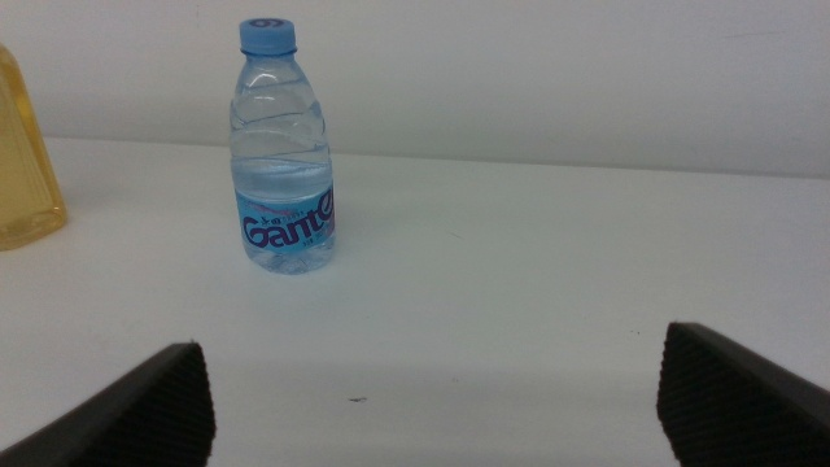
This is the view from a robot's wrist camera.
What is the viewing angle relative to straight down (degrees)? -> about 58 degrees
